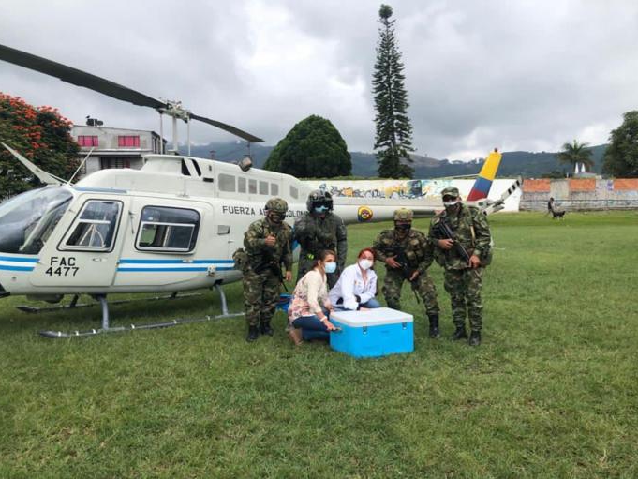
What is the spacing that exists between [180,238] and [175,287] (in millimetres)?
796

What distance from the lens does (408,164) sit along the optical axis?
52.7 m

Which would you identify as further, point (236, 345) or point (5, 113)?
point (5, 113)

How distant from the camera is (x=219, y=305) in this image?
8605mm

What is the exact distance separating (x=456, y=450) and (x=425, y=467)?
331 mm

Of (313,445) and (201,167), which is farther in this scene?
(201,167)

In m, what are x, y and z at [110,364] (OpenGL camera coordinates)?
(-2.44, -1.46, -5.19)

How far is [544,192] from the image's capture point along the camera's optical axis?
43800mm

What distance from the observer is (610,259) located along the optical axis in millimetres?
13262

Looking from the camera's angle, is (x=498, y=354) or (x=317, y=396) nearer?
(x=317, y=396)

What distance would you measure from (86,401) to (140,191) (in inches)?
145

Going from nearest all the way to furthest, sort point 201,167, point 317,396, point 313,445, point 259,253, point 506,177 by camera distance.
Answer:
point 313,445
point 317,396
point 259,253
point 201,167
point 506,177

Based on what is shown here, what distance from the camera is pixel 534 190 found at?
44.0m

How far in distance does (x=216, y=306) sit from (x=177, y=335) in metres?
2.00

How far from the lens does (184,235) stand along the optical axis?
23.4 ft

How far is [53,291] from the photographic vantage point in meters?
6.25

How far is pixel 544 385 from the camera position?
4501 millimetres

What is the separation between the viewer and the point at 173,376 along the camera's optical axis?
4.87 meters

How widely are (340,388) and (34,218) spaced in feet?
15.8

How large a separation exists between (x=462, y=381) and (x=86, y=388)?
386 centimetres

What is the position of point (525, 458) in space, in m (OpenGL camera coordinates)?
(1.50, -1.60, -3.24)

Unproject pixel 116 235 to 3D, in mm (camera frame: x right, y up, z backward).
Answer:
(-2990, 56, -6548)

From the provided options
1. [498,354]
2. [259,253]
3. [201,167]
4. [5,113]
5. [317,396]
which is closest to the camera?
[317,396]
